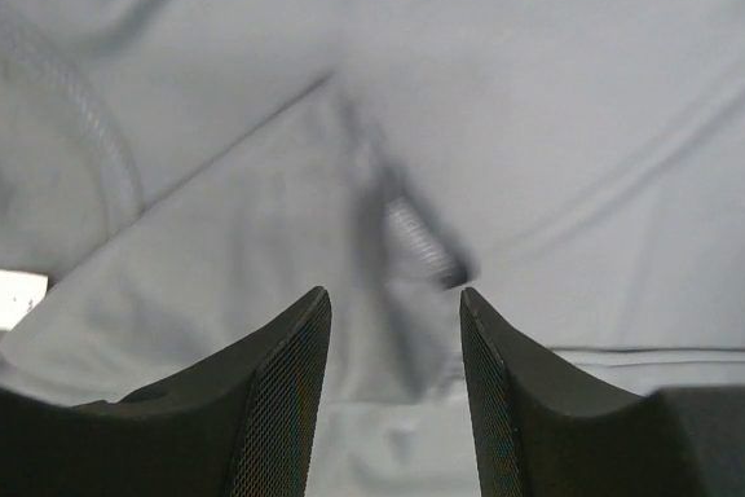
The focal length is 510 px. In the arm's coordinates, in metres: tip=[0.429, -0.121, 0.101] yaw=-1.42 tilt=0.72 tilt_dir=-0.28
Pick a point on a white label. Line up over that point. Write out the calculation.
White label: at (20, 290)
Spot straight below the gripper: (336, 237)
Gap right in the picture ~ -0.121 m
Gap up in the picture ~ -0.011 m
Picture right, in the arm's axes = (cos(yaw), sin(yaw)) = (cos(-1.42), sin(-1.42)) = (0.150, -0.989)
Picture up, in the arm's axes = (-sin(yaw), cos(yaw)) = (0.989, 0.150)
Move = gap right * picture right + gap up * picture up = -0.121 * (0.150, -0.989) + (-0.011) * (0.989, 0.150) = (-0.029, 0.118) m
Goal = tip + move = (0.429, -0.121) + (-0.029, 0.118) = (0.400, -0.003) m
Distance to move = sqrt((-0.029)**2 + 0.118**2) = 0.122 m
Lined up to begin with (within 0.02 m)? 0.122 >= 0.02, so no
